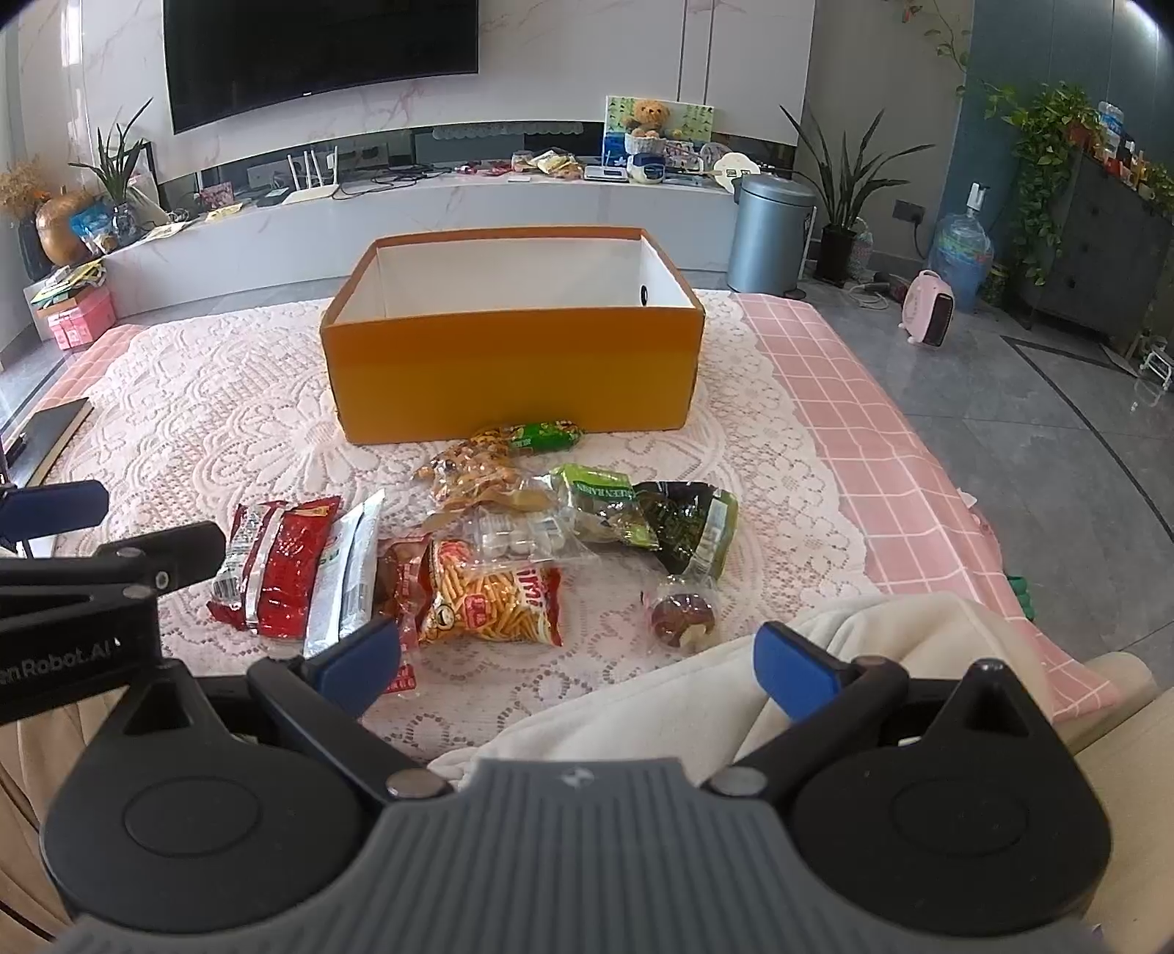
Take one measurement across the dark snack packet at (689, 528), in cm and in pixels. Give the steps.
Actual size ≈ 5.8 cm
Edges: (648, 522), (733, 536)
Size in pixels = √((733 − 648)² + (536 − 522)²) = 86 px
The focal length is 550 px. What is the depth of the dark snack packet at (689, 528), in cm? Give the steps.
Depth = focal length × actual size ÷ size in pixels = 550 × 5.8 ÷ 86 = 37.1 cm
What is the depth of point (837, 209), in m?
1.72
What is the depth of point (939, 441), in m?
1.18
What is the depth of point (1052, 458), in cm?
117.2
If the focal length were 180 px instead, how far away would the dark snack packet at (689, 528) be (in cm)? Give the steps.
Depth = focal length × actual size ÷ size in pixels = 180 × 5.8 ÷ 86 = 12.1 cm
